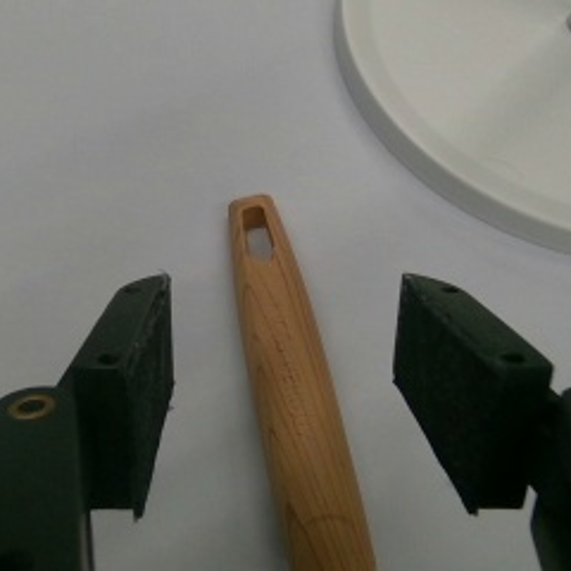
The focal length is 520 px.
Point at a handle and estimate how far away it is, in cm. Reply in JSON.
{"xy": [298, 405], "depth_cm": 13.8}
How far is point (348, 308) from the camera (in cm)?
17.2
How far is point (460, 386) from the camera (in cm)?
8.0
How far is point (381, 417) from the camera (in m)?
0.158
